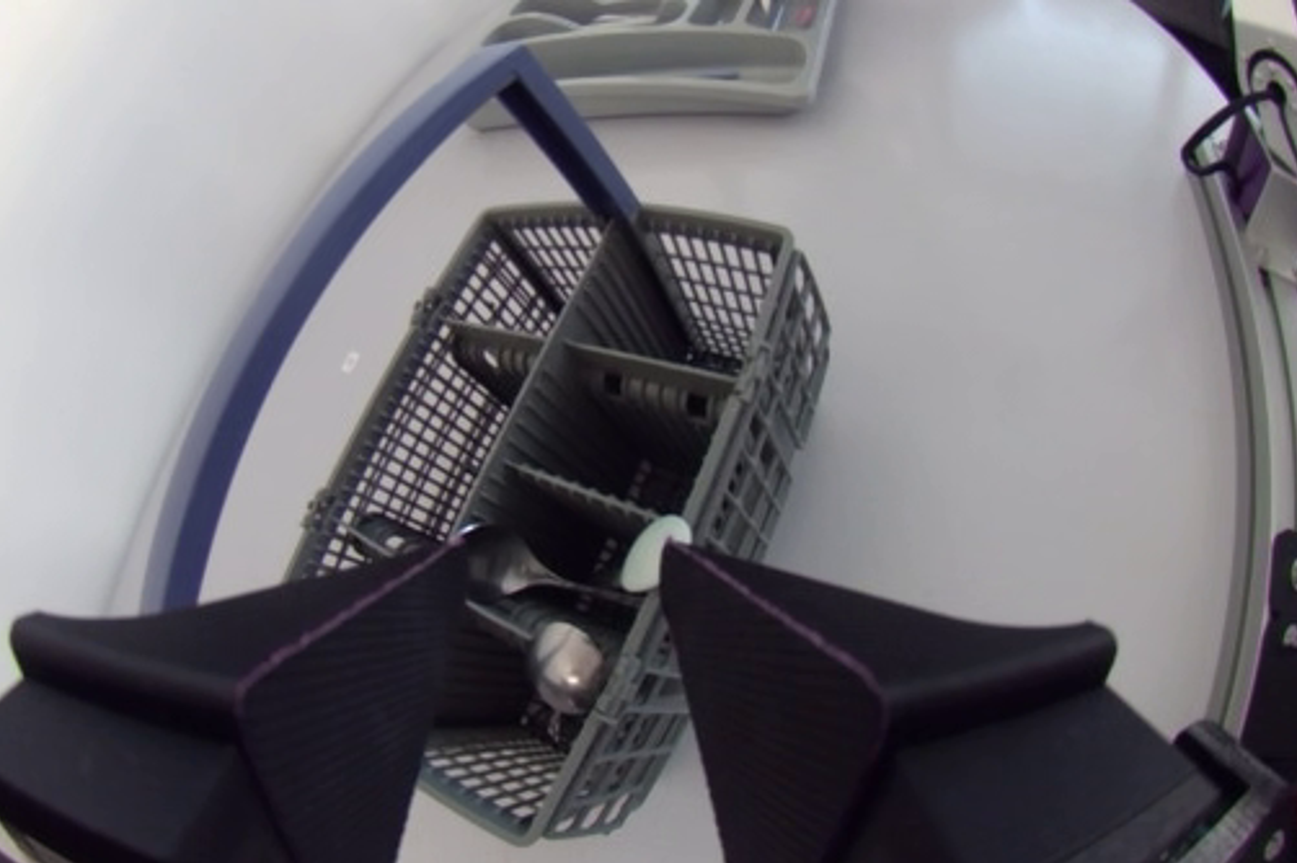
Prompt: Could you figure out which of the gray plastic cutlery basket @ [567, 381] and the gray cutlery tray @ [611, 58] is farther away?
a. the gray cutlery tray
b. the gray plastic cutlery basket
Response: a

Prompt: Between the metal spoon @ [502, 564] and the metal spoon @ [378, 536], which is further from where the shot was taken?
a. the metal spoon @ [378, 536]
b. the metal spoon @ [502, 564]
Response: a

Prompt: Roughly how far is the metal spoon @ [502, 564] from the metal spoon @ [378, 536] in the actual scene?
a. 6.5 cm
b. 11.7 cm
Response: a

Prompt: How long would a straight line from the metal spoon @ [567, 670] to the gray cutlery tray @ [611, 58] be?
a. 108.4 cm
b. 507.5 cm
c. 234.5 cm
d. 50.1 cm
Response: d

